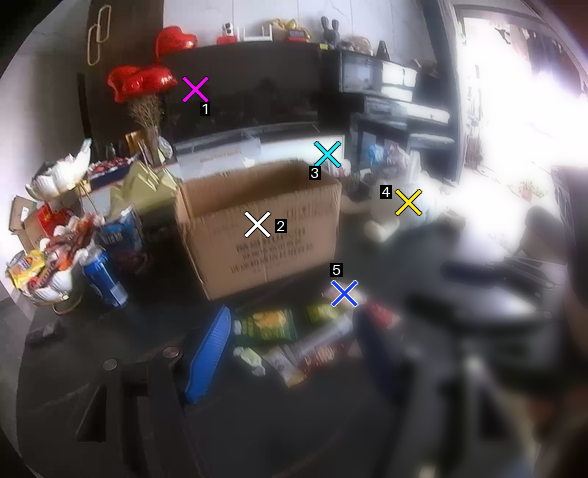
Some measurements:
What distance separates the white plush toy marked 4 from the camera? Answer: about 43.3 cm
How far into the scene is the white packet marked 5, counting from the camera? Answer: about 33.9 cm
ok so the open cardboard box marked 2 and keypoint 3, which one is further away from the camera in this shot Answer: keypoint 3
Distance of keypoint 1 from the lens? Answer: about 115.9 cm
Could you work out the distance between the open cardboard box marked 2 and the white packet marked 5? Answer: about 17.0 cm
